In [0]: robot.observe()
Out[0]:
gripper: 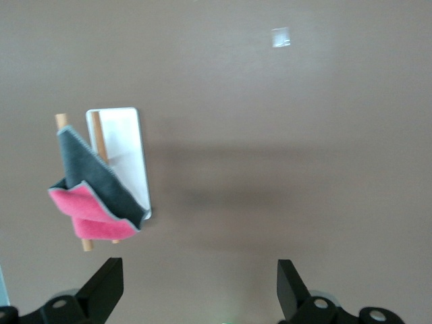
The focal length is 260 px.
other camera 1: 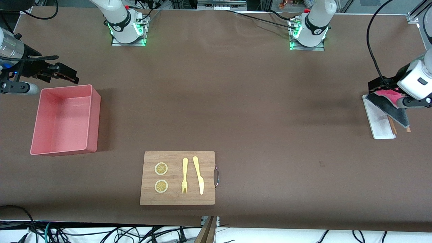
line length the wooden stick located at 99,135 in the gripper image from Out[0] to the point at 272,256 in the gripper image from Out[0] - 16.6 in
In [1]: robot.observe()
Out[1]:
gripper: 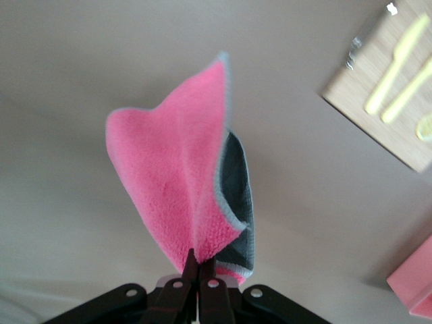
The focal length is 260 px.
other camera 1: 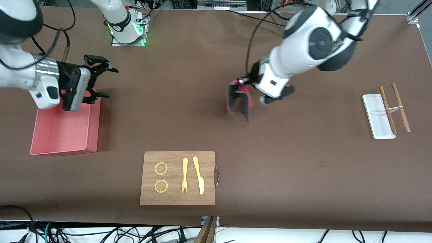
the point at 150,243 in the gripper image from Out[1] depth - 22.3 in
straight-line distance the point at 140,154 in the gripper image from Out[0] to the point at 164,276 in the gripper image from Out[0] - 11.7 in
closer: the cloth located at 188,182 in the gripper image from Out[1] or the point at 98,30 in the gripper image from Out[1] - The cloth located at 188,182 in the gripper image from Out[1]
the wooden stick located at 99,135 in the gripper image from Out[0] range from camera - 16.9 in
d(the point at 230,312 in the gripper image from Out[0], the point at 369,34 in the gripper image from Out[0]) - 25.2 in
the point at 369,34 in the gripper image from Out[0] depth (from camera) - 17.0 in
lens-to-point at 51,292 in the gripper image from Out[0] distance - 26.4 in
